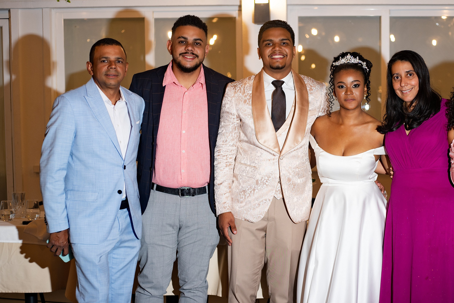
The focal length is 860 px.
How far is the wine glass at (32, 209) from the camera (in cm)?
482.1
